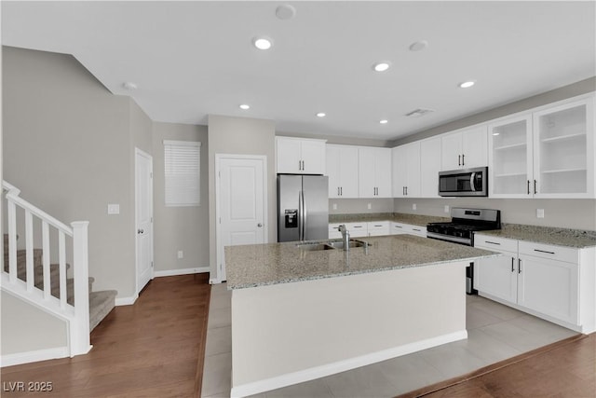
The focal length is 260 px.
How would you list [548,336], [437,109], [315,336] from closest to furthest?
[315,336]
[548,336]
[437,109]

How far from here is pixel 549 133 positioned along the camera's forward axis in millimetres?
2967

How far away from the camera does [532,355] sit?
2160 mm

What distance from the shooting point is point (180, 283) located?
3932 millimetres

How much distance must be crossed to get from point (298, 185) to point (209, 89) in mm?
1863

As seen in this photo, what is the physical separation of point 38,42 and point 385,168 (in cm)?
510

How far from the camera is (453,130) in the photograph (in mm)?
4141

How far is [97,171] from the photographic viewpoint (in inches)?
119

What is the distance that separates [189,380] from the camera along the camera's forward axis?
1.91 meters

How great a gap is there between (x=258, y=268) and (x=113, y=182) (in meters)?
2.48

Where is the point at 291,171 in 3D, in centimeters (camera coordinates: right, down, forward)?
(-10, -46, 433)

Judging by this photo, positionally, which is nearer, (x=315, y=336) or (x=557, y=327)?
(x=315, y=336)

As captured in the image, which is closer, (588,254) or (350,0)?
(350,0)

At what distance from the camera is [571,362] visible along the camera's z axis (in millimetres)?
2086

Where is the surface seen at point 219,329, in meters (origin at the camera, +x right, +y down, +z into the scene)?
(-0.80, 1.33, 2.60)

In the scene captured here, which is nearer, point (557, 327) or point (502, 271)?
point (557, 327)

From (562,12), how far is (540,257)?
2.27 metres

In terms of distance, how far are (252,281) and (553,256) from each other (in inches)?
121

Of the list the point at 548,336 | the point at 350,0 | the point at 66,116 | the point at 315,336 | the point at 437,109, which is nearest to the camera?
the point at 350,0

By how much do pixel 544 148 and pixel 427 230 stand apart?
5.64 feet

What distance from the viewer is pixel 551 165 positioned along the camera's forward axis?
9.73ft

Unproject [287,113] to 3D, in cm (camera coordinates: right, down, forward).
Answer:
(-16, -127, 379)

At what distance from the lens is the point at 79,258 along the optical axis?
87.6 inches
